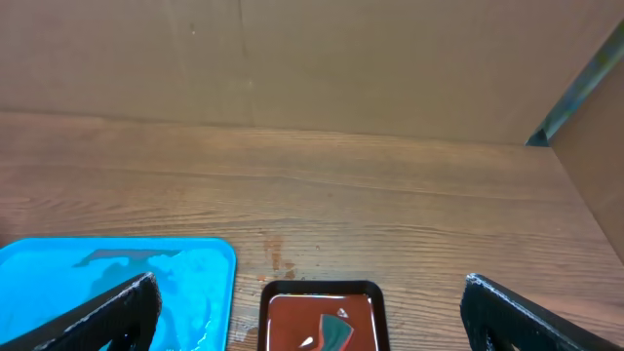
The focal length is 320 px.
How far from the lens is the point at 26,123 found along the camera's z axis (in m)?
0.776

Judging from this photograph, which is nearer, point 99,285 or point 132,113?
point 99,285

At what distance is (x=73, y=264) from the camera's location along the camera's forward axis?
538 millimetres

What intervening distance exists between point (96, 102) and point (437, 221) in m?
0.833

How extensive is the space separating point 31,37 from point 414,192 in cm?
86.6

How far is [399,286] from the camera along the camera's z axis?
1.742 feet

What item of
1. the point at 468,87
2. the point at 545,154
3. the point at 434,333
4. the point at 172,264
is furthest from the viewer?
the point at 545,154

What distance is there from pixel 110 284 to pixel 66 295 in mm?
66

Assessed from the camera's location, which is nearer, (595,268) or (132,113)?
(595,268)

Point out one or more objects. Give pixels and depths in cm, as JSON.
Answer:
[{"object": "sponge", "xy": [333, 333], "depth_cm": 47.6}, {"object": "dark red tray", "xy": [284, 322], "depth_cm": 48.6}, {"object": "turquoise tray", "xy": [58, 269], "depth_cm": 53.2}]

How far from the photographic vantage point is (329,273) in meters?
0.544

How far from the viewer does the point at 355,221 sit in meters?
0.611

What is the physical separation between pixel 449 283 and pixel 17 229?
31.09 inches

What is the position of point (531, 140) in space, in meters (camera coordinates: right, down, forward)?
(0.539, -0.080, 0.759)

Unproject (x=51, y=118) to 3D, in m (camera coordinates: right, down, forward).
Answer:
(-0.651, -0.140, 0.789)

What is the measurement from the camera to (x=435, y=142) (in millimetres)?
761

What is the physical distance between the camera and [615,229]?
23.13 inches

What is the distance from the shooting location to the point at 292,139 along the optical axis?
2.484 feet
